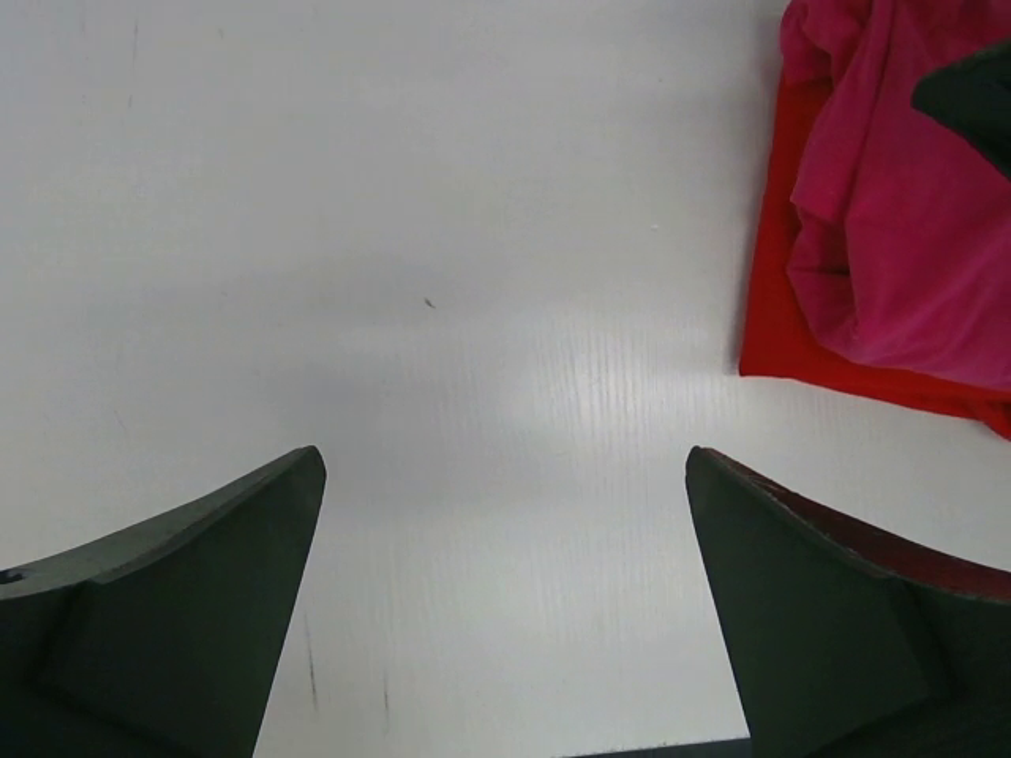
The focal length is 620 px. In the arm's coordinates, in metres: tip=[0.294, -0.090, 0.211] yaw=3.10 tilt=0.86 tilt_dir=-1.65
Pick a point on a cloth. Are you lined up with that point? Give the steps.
Cloth: pixel (901, 261)
Where the gripper would land if lowered vertically: (491, 410)
Error right in the picture ≈ 0.191 m
Error up in the picture ≈ 0.074 m
Picture right, in the arm's axes = (cos(yaw), sin(yaw)) = (cos(3.10), sin(3.10)) = (-0.999, 0.042)
Picture up, in the arm's axes = (-sin(yaw), cos(yaw)) = (-0.042, -0.999)
Move = error right × picture right + error up × picture up = 0.191 × (-0.999, 0.042) + 0.074 × (-0.042, -0.999) = (-0.194, -0.066) m
New position = tip + move = (0.294, -0.090) + (-0.194, -0.066) = (0.100, -0.156) m
Distance to move = √((-0.194)² + (-0.066)²) = 0.205 m
Lined up (within 0.02 m)? 0.205 ≥ 0.02, so no
